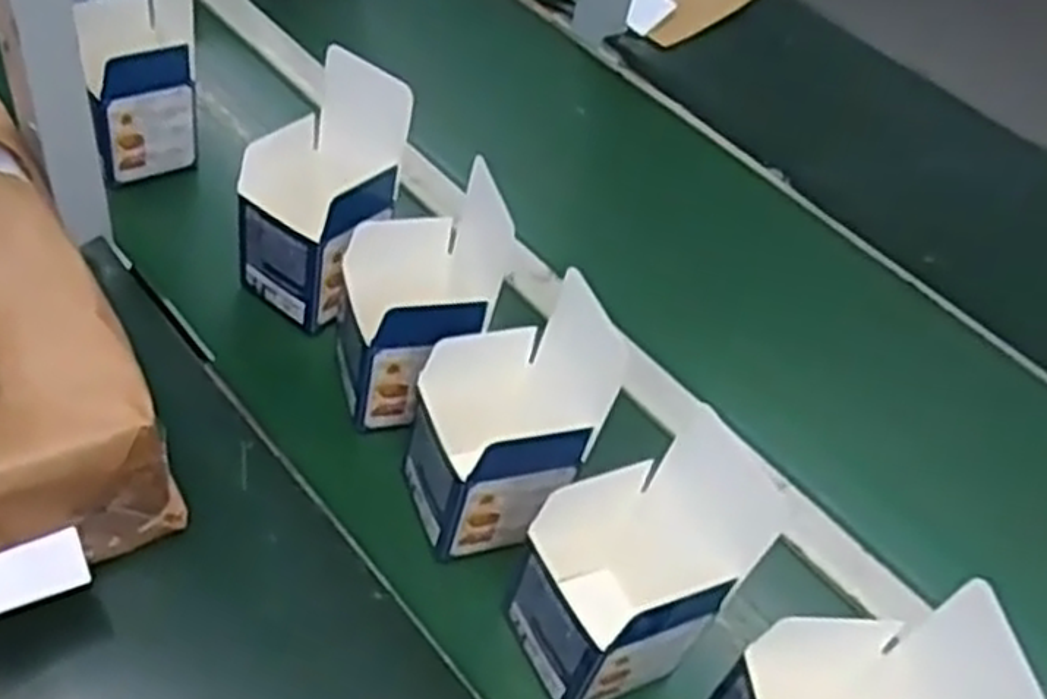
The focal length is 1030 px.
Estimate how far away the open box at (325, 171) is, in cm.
76.9
